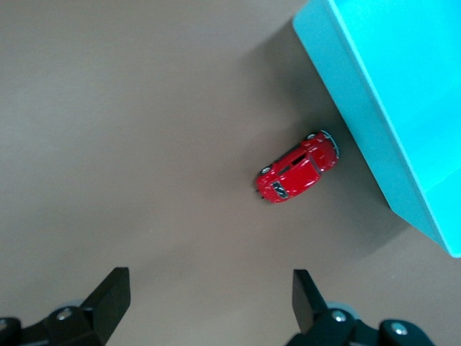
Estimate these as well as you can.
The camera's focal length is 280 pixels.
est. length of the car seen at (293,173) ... 4.4 inches.
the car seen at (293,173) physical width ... 2.0 inches.
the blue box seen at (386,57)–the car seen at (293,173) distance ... 7.2 inches.
